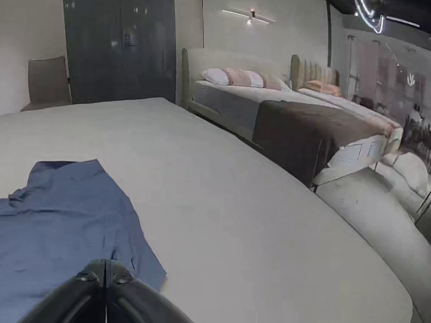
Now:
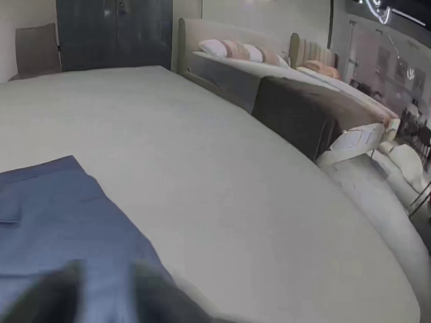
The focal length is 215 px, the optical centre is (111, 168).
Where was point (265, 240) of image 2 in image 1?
[236, 239]
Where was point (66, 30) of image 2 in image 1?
[76, 62]
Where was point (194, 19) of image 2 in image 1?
[197, 49]
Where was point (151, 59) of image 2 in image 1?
[155, 90]
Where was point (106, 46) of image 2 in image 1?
[113, 77]
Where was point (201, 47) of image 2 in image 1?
[204, 76]
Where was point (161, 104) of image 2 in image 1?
[158, 133]
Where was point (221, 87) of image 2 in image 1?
[223, 114]
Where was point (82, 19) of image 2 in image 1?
[91, 51]
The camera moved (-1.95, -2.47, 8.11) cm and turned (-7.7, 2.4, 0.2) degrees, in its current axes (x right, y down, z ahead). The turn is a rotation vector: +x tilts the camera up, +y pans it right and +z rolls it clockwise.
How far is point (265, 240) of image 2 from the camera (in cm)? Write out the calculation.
Match in image 1: (236, 239)
Lens distortion: too large to triangulate
Depth: about 22.2 cm
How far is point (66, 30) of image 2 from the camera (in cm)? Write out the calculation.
Match in image 1: (76, 62)
Lens distortion: too large to triangulate
Depth: about 218.4 cm
